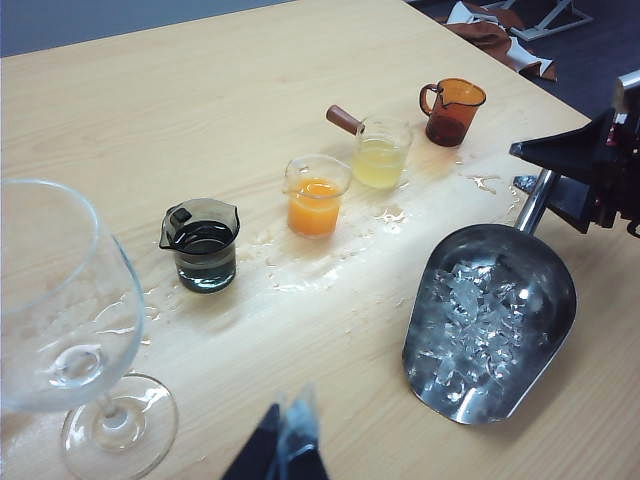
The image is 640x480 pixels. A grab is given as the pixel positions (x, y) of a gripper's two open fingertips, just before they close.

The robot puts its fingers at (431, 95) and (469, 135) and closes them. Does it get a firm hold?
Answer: Yes

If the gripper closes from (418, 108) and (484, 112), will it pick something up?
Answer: Yes

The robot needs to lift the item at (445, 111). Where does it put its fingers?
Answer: [[421, 117], [483, 110]]

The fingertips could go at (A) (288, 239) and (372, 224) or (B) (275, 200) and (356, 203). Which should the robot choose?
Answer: B

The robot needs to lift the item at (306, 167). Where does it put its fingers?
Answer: [[272, 190], [357, 202]]

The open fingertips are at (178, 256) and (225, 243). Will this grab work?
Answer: No

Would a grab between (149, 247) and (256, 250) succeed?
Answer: Yes

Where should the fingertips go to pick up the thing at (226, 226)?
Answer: [[153, 246], [253, 246]]

